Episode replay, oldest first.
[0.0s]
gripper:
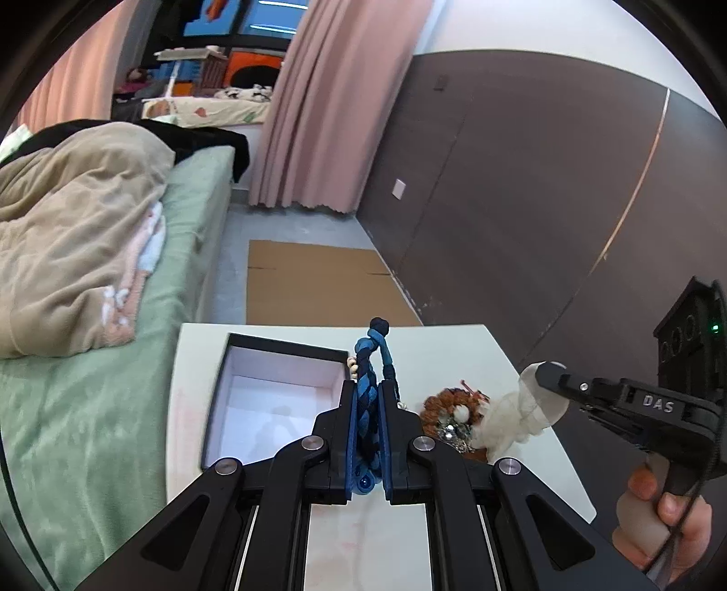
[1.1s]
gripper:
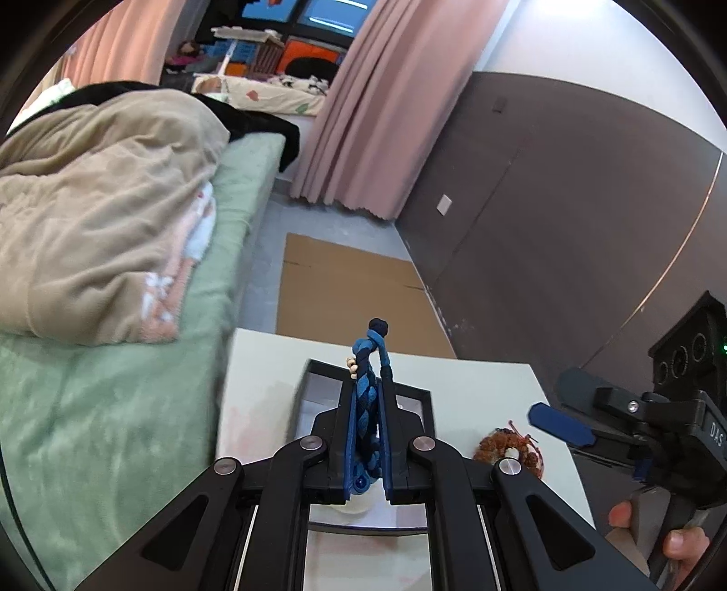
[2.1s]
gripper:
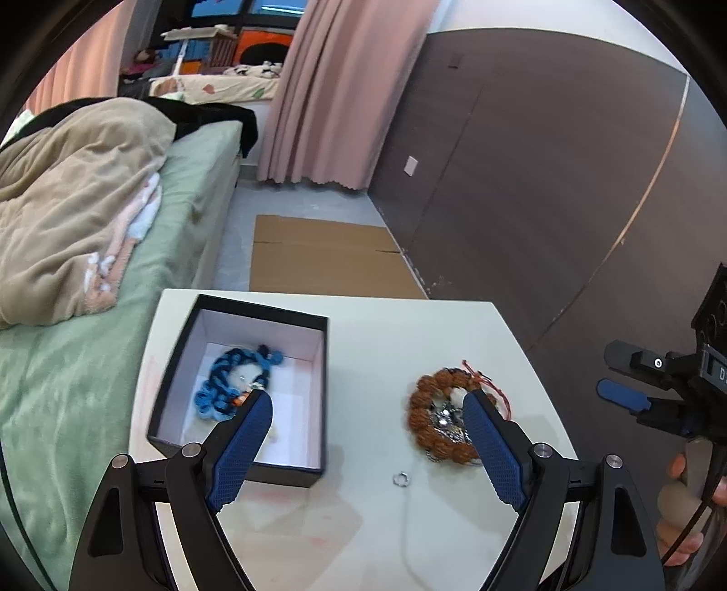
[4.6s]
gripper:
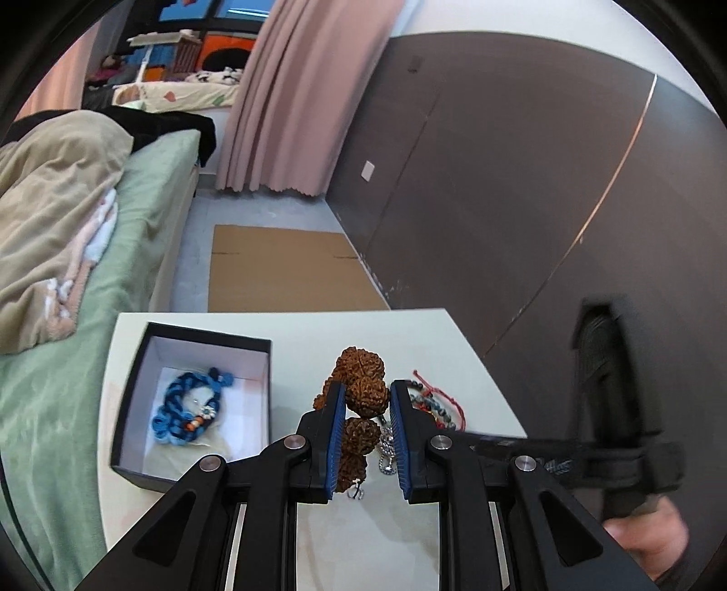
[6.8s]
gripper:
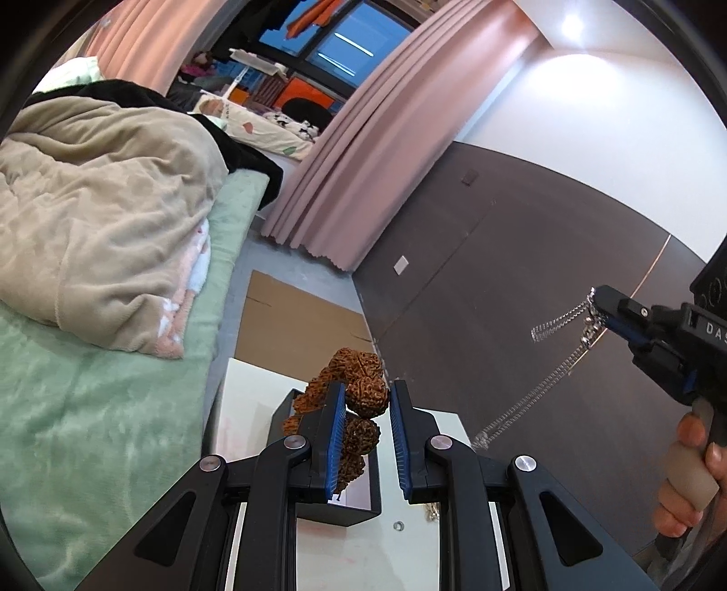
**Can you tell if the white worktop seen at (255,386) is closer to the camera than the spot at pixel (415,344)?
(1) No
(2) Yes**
(2) Yes

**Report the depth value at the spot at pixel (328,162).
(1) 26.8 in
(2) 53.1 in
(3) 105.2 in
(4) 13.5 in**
(2) 53.1 in

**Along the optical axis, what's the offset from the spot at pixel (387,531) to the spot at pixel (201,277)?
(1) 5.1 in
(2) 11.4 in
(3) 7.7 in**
(1) 5.1 in

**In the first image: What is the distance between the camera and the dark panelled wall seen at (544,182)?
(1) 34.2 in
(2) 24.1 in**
(2) 24.1 in

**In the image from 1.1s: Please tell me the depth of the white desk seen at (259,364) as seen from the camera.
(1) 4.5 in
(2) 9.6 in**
(2) 9.6 in

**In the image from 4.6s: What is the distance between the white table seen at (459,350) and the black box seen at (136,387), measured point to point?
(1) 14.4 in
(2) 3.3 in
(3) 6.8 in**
(1) 14.4 in

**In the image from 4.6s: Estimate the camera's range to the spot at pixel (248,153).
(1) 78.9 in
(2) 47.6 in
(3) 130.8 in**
(2) 47.6 in

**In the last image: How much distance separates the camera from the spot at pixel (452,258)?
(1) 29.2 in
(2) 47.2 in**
(2) 47.2 in

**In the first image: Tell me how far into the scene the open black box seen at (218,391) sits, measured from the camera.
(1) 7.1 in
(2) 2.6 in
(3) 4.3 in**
(1) 7.1 in

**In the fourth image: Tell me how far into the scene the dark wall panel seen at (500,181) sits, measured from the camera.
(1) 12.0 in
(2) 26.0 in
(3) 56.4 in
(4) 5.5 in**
(2) 26.0 in

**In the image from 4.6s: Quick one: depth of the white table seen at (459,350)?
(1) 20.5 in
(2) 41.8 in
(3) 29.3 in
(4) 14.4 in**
(4) 14.4 in

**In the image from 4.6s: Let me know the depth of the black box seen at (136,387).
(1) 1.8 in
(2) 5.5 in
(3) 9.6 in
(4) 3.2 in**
(2) 5.5 in

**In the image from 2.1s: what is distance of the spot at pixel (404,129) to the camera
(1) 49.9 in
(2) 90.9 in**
(1) 49.9 in

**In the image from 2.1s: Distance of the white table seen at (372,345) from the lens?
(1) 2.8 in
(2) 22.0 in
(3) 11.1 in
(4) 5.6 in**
(3) 11.1 in

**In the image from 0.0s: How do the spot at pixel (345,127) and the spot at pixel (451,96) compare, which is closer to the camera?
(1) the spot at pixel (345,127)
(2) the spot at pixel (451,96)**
(2) the spot at pixel (451,96)

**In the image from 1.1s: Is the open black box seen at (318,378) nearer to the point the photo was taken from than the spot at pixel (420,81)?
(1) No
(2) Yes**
(2) Yes

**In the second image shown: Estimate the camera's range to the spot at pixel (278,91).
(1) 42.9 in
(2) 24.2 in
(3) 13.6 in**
(1) 42.9 in

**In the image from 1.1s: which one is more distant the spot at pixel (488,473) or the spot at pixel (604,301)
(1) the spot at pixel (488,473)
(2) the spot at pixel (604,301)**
(2) the spot at pixel (604,301)

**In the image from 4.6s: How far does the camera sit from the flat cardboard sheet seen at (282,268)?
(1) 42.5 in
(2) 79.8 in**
(1) 42.5 in

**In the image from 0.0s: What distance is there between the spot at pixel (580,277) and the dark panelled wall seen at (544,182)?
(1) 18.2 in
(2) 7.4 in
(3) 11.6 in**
(3) 11.6 in

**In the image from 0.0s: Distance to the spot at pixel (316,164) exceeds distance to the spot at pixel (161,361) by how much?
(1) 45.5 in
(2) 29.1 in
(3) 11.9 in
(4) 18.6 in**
(1) 45.5 in

